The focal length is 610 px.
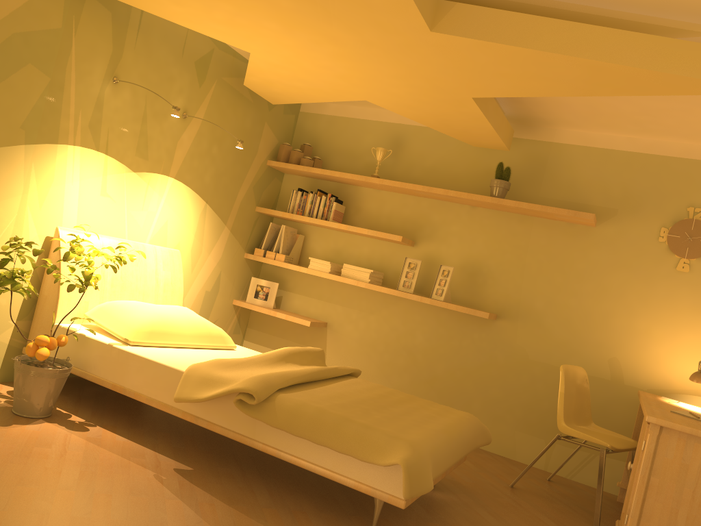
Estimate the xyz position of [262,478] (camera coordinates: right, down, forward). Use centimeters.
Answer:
(-41, 100, 282)

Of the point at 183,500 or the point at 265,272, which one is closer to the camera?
the point at 183,500

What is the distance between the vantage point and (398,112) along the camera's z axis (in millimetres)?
4121

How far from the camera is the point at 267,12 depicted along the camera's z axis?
9.65 feet

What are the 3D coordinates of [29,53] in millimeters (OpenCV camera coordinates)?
(-1613, -1053, 3047)

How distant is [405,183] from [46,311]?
2565 millimetres

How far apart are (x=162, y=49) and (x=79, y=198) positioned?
109cm

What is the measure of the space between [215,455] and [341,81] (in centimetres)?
228

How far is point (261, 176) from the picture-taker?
5060 mm

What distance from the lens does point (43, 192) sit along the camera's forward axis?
3282 mm

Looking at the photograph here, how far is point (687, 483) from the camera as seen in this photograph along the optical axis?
2629mm

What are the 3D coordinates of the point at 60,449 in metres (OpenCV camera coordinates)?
(-1.24, 0.80, 2.59)

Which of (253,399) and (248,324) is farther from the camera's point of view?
(248,324)

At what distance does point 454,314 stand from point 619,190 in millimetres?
1456

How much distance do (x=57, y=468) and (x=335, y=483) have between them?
1.26 m

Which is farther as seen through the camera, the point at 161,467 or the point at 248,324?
the point at 248,324

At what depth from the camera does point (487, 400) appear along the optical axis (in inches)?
175

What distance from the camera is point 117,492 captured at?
2316 mm

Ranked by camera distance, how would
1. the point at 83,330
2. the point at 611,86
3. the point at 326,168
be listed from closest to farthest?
1. the point at 611,86
2. the point at 83,330
3. the point at 326,168

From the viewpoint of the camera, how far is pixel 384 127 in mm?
5013

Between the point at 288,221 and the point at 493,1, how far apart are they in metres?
2.87

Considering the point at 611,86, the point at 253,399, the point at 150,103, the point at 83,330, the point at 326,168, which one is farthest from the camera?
the point at 326,168

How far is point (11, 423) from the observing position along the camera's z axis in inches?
108
